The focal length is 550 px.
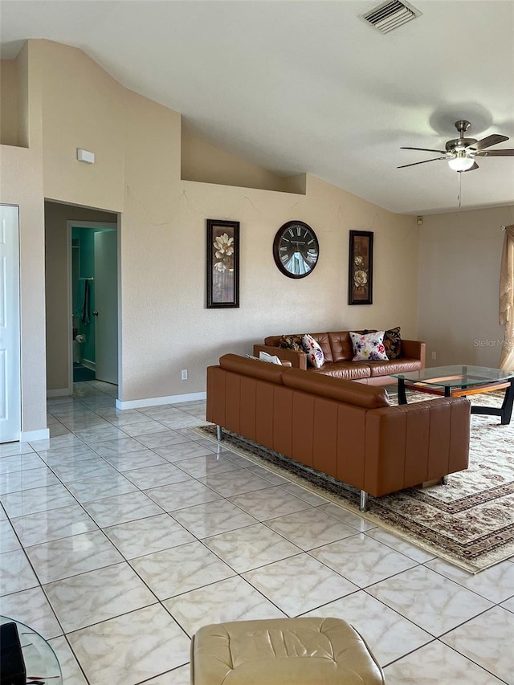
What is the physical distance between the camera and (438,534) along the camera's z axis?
3.16 metres

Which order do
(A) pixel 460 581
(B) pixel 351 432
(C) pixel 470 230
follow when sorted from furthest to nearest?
(C) pixel 470 230 → (B) pixel 351 432 → (A) pixel 460 581

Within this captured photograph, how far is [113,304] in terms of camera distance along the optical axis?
7.44 metres

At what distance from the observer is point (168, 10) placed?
166 inches

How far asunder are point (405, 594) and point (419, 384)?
3233 millimetres

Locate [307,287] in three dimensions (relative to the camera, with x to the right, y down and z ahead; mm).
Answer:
(685, -757, 7504)

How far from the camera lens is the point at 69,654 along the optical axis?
2146 mm

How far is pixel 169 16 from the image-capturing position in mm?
4297

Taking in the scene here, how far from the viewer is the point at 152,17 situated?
4.34 m

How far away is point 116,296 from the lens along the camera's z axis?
733 cm

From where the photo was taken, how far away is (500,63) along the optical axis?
4.12 m

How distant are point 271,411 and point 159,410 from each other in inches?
89.6

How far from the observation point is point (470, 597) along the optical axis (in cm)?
253

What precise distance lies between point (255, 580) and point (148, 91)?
5006mm

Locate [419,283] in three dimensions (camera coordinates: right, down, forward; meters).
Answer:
(2.62, -0.96, 8.85)

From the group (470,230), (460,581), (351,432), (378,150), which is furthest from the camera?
(470,230)

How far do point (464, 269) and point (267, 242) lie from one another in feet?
10.3

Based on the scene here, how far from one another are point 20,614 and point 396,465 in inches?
85.3

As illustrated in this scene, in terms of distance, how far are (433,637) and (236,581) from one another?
0.92 m

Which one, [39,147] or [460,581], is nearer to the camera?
[460,581]

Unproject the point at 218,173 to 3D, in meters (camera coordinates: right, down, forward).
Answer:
(-0.48, -2.14, 6.97)

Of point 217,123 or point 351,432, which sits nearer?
point 351,432

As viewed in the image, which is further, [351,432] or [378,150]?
[378,150]
